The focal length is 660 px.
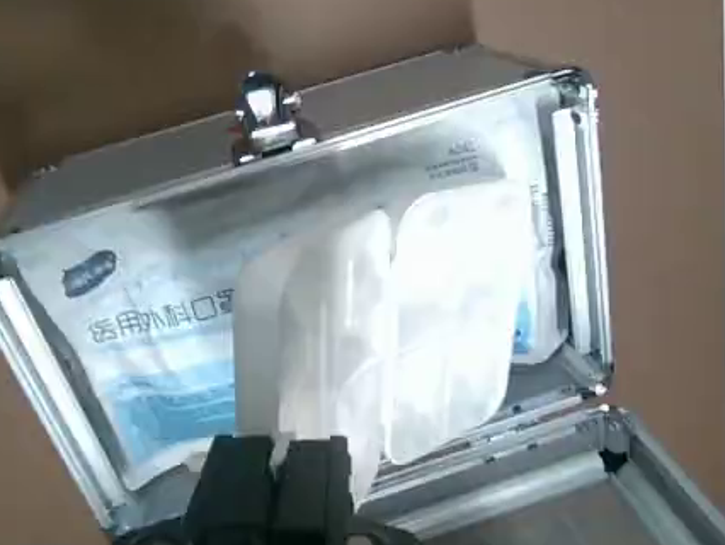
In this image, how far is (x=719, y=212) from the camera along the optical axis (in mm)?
446

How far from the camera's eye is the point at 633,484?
0.32 meters

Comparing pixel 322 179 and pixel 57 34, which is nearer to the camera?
pixel 322 179

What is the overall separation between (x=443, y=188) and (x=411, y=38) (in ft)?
0.36

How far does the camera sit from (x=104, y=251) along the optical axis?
0.896 ft

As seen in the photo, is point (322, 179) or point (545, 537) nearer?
point (322, 179)

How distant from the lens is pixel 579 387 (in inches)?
12.72

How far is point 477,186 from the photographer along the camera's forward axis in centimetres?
27.7

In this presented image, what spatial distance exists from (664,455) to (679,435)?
258 mm

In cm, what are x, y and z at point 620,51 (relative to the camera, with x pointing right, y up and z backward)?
(14.7, 12.6, -38.2)

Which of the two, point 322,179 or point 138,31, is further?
point 138,31

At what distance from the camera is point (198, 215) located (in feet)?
0.89

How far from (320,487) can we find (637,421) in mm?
233

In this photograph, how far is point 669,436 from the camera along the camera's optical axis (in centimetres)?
52.5

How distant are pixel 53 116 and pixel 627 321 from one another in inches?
15.14

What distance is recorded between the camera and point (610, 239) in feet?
1.43

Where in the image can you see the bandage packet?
[456, 312]

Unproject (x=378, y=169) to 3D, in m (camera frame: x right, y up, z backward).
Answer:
(0.007, 0.043, -0.278)
